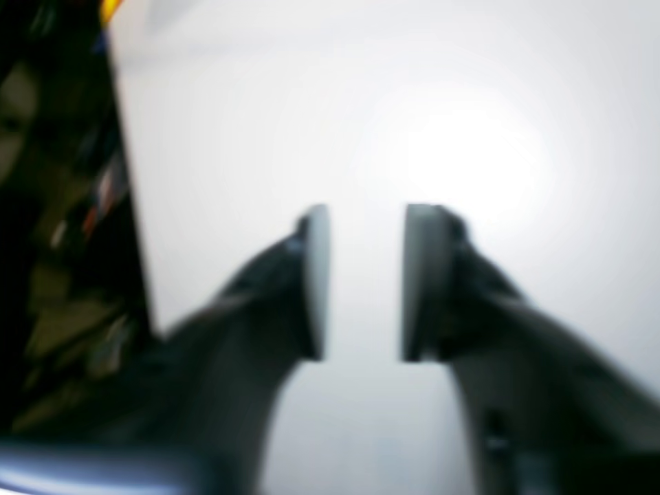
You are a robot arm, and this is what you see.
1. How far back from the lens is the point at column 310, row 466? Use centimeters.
About 26.7 centimetres.
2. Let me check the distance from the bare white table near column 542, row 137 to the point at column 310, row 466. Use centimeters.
Approximately 26.6 centimetres.
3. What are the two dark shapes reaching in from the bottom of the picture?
They look like the two fingers of a gripper.
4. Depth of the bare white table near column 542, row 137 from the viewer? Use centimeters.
Approximately 19.9 centimetres.
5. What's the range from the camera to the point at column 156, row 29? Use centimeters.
Maybe 52.0 centimetres.
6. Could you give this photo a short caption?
A blurry view of two dark gripper fingers over a plain white surface, with dark clutter off to the left.
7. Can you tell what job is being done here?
No clear task is visible, as the gripper is just open with nothing between its fingers.
